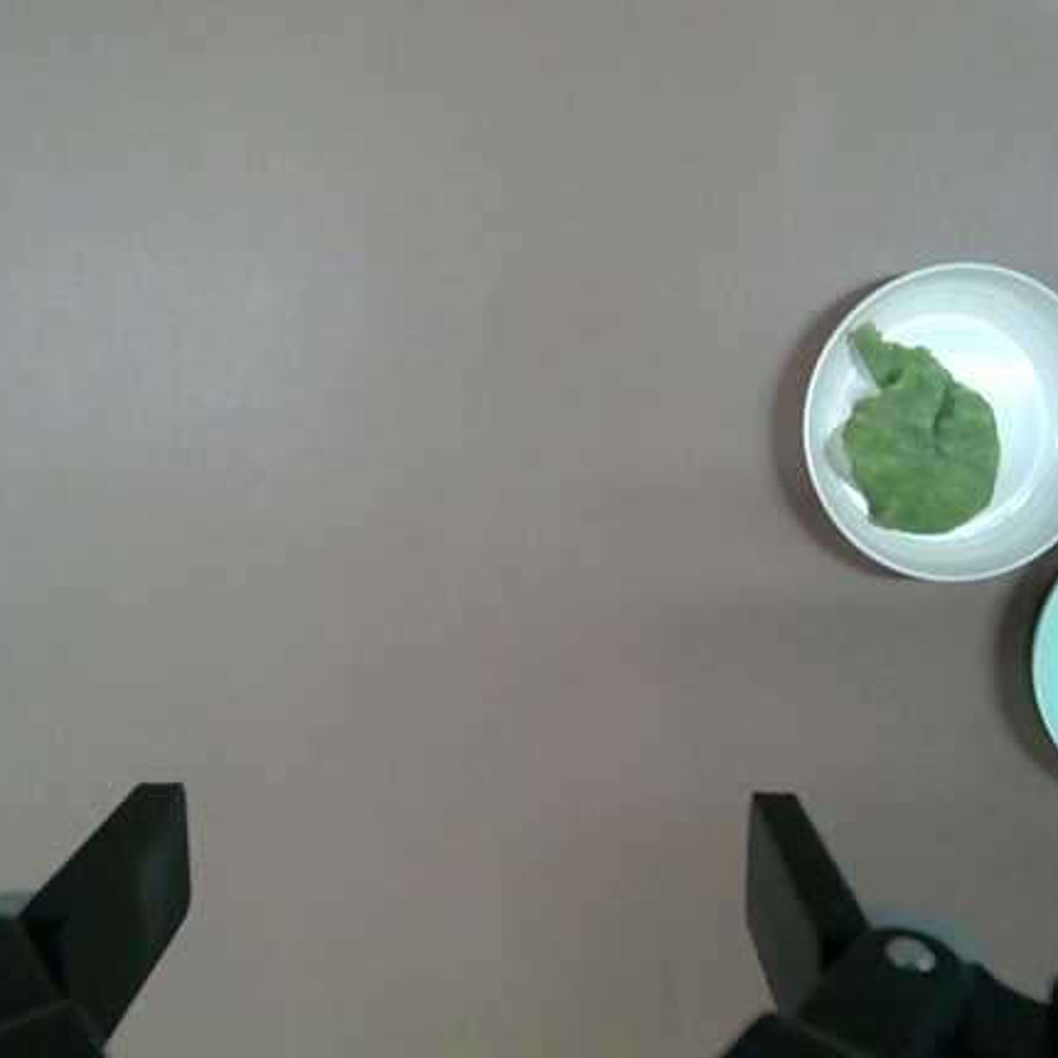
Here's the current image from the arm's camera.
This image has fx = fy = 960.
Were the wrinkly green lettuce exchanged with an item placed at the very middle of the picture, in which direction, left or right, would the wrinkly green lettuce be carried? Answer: left
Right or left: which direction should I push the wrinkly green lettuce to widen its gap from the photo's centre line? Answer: right
